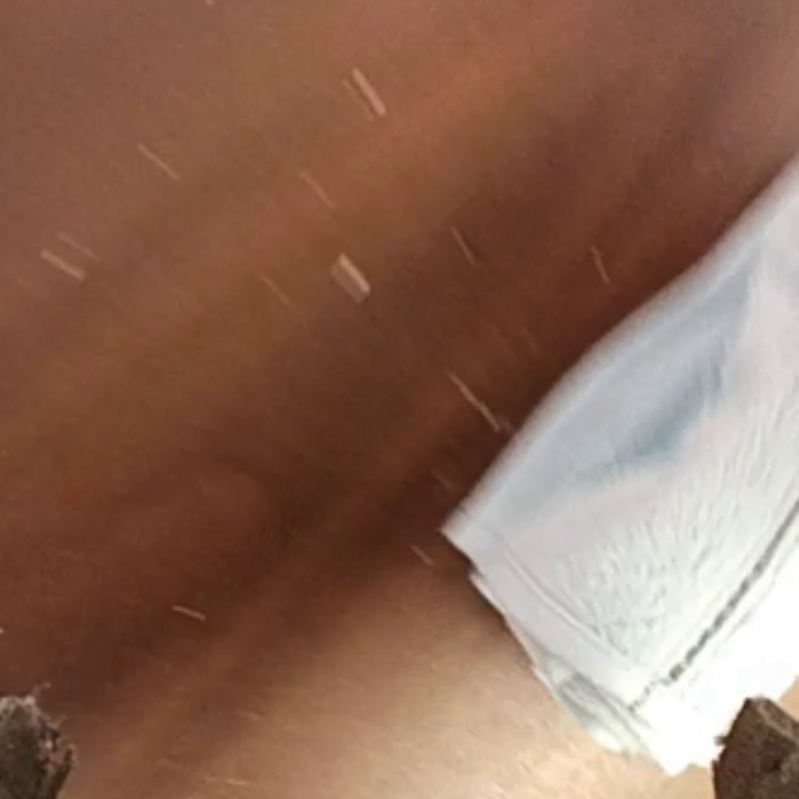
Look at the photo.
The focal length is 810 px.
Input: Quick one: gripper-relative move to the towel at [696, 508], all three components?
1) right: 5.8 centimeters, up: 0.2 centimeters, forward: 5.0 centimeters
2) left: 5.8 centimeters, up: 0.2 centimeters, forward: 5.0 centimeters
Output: 1)
